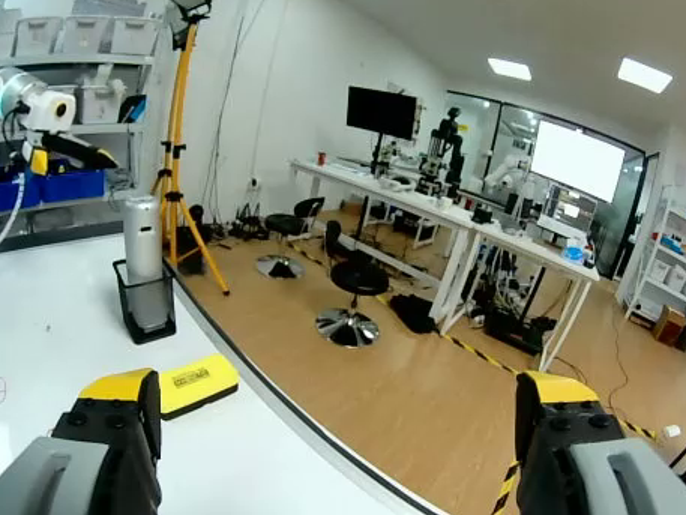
Under 2.9 m from the camera, the surface at (485,338)? Return a boolean.
true

What's the depth of the surface at (288,439) in this frame (m)? Number only.
0.30

Find the depth of the surface at (207,42). Use m. Number only.
2.00

In this picture, how far from the camera is the surface at (248,177) (m)? Number only.
2.88

Which object has the greater depth, the surface at (547,249) or the surface at (451,153)?
surface at (451,153)

What distance is the surface at (191,443) from the camera at (m)? Number only.
0.26

Distance from the surface at (547,249) to the surface at (485,338) (m)? Number only.
0.76

